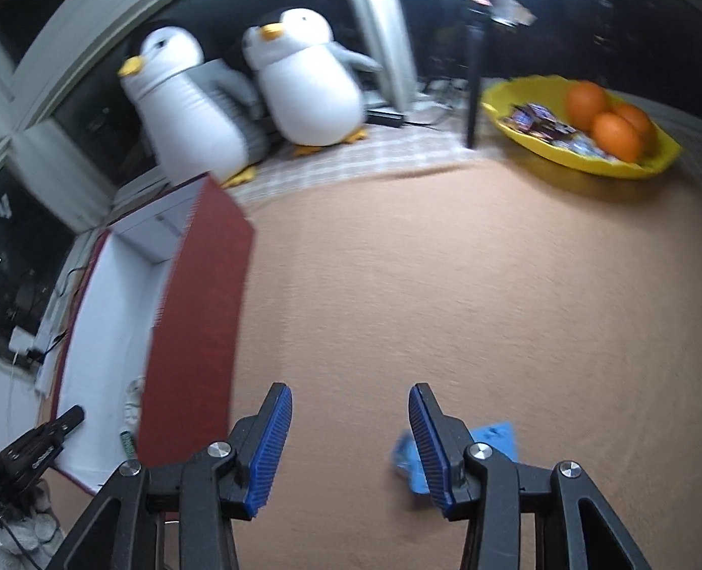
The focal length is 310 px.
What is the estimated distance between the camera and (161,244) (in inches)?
14.39

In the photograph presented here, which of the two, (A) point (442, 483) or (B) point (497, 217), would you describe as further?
(B) point (497, 217)

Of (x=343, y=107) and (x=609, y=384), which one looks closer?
(x=609, y=384)

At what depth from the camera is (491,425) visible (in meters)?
0.195

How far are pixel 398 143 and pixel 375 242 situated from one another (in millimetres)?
171

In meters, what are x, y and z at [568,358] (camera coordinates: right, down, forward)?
(0.174, 0.055, 0.200)

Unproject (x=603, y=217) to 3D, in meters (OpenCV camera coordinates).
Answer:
(0.272, -0.080, 0.249)

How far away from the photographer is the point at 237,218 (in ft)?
1.052

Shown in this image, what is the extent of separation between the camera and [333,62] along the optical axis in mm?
317

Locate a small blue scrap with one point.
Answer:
[494,441]

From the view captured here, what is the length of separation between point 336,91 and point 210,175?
19.2 centimetres

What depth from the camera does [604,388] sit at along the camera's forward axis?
0.177 meters

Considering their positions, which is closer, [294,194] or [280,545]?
[280,545]

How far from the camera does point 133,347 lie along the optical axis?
330 mm

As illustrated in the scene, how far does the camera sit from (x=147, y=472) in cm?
6.0

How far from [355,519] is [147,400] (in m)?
0.173

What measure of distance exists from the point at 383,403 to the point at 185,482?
0.612ft

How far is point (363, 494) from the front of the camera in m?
0.193
